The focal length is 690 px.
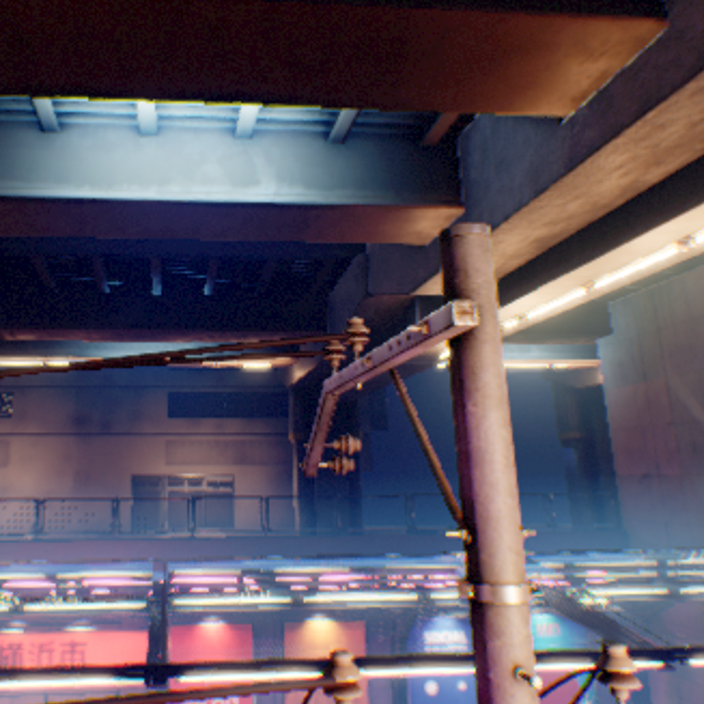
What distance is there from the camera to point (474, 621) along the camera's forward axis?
2.69m

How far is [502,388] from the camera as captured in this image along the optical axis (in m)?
2.82

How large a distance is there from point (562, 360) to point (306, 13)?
88.8 ft

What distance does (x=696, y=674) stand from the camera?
2329cm

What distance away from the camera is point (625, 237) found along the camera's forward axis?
1131cm

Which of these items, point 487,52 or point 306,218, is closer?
point 487,52

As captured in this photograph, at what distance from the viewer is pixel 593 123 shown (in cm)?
947

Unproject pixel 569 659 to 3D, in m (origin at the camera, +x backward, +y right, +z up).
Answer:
(-10.35, 2.81, -4.13)

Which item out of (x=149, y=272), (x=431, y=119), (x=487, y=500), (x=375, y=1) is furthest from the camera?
(x=149, y=272)

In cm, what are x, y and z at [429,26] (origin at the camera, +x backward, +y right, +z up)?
(-778, 81, 367)

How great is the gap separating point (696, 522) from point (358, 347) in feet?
72.4

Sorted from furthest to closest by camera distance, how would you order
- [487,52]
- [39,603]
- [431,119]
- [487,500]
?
1. [431,119]
2. [39,603]
3. [487,52]
4. [487,500]

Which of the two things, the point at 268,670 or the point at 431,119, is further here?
the point at 431,119

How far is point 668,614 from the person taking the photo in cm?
2435

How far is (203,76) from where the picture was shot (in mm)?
8209

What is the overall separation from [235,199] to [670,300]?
1663 cm

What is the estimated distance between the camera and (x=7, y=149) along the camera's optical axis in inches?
443

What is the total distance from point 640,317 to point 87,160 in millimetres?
19703

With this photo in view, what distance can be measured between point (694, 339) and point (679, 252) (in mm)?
12003

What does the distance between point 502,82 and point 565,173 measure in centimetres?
169

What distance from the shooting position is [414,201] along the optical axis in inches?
516

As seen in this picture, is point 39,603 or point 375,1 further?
point 39,603

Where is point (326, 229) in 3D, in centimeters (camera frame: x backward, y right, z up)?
(-1395, -61, 253)
